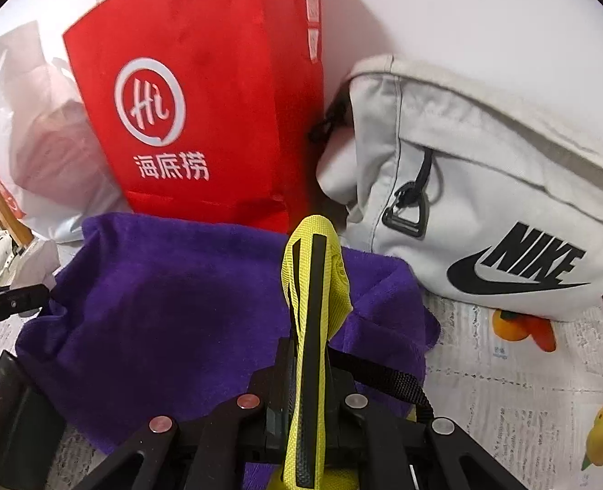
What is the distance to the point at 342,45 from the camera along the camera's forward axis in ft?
0.75

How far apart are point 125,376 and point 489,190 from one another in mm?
307

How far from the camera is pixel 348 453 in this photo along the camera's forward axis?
0.190ft

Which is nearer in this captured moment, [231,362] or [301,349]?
[301,349]

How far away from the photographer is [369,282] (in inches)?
8.18

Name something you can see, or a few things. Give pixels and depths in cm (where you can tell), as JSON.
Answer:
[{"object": "grey Nike bag", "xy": [502, 201], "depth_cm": 15.1}, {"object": "yellow mesh pouch", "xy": [314, 293]}, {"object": "dark booklet", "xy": [14, 434]}]

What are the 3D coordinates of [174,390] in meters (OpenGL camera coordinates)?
(-0.096, -0.107, -0.173)

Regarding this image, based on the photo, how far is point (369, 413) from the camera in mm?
67

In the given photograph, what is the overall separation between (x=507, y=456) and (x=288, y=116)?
0.31 meters

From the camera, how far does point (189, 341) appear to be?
0.20 m

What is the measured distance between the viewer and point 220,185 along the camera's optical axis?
0.759ft

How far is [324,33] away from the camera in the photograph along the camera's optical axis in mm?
225

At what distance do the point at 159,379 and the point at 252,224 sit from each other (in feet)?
0.51

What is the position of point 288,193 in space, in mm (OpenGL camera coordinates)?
(-10, 43, -232)

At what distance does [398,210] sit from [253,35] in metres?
0.16

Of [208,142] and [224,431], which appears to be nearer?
[224,431]

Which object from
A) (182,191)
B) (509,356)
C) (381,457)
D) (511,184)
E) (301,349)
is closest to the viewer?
(381,457)

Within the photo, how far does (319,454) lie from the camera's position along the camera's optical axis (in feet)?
0.18
